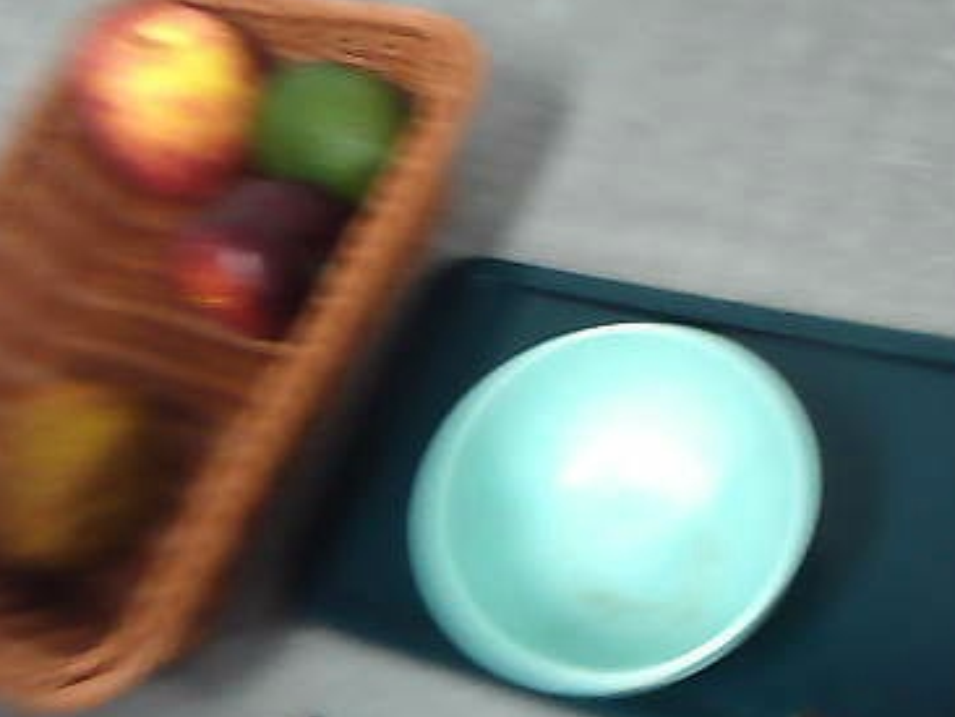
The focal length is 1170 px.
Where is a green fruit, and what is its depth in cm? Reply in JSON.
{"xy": [327, 126], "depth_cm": 45.5}
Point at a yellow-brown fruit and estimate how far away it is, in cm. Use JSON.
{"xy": [63, 470], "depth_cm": 41.3}
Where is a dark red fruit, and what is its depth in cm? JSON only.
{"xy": [243, 259], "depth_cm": 43.3}
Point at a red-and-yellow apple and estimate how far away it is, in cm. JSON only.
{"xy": [168, 95], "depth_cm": 47.7}
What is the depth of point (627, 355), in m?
0.395
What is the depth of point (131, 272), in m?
0.518
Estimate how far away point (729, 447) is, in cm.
39.4
